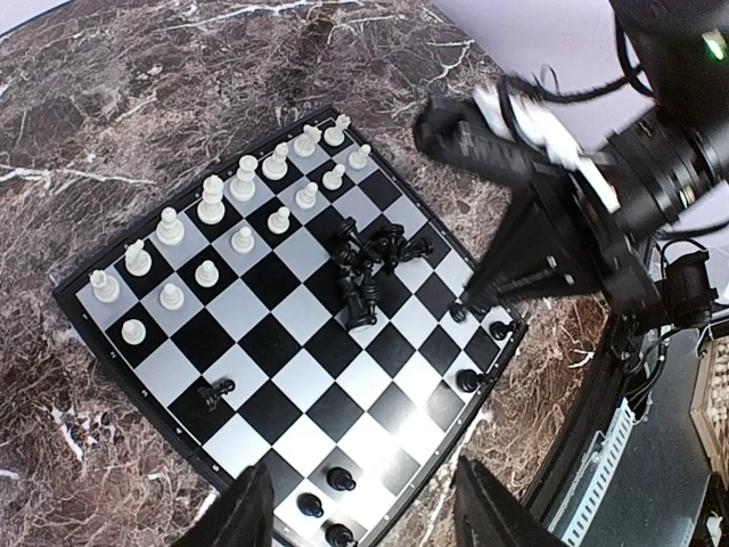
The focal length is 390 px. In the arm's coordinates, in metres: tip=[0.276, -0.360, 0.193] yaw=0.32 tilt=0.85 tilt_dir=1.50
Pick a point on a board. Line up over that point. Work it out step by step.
Board: at (368, 401)
Where the gripper would land: (261, 440)
Error right in the picture: about 0.076 m
Error up in the picture: about 0.028 m
Picture right, in the arm's axes = (cos(yaw), sin(yaw)) = (cos(0.32), sin(0.32)) = (0.949, 0.315)
Picture up, in the arm's axes = (-sin(yaw), cos(yaw)) = (-0.315, 0.949)
Move = error right * picture right + error up * picture up = 0.076 * (0.949, 0.315) + 0.028 * (-0.315, 0.949) = (0.063, 0.051) m
Target = tip + move = (0.276, -0.360) + (0.063, 0.051) = (0.339, -0.309) m
Length of the move = sqrt(0.063^2 + 0.051^2) = 0.081 m
Lined up before the move (within 0.02 m)? 0.081 >= 0.02, so no
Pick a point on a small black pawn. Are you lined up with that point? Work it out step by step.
Small black pawn: at (310, 504)
Where the gripper would land: (261, 440)
Error right in the picture: about 0.029 m
Error up in the picture: about -0.041 m
Picture right, in the arm's axes = (cos(yaw), sin(yaw)) = (cos(0.32), sin(0.32)) = (0.949, 0.315)
Picture up, in the arm's axes = (-sin(yaw), cos(yaw)) = (-0.315, 0.949)
Move = error right * picture right + error up * picture up = 0.029 * (0.949, 0.315) + (-0.041) * (-0.315, 0.949) = (0.040, -0.030) m
Target = tip + move = (0.276, -0.360) + (0.040, -0.030) = (0.316, -0.390) m
Length of the move = sqrt(0.040^2 + (-0.030)^2) = 0.050 m
Lined up (within 0.02 m)? 0.050 >= 0.02, so no
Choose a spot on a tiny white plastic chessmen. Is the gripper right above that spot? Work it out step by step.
Tiny white plastic chessmen: at (105, 284)
Where the gripper would land: (261, 440)
Error right in the picture: about -0.105 m
Error up in the picture: about 0.084 m
Picture right, in the arm's axes = (cos(yaw), sin(yaw)) = (cos(0.32), sin(0.32)) = (0.949, 0.315)
Picture up, in the arm's axes = (-sin(yaw), cos(yaw)) = (-0.315, 0.949)
Move = error right * picture right + error up * picture up = -0.105 * (0.949, 0.315) + 0.084 * (-0.315, 0.949) = (-0.126, 0.047) m
Target = tip + move = (0.276, -0.360) + (-0.126, 0.047) = (0.150, -0.313) m
Length of the move = sqrt((-0.126)^2 + 0.047^2) = 0.134 m
Lined up (within 0.02 m)? 0.134 >= 0.02, so no
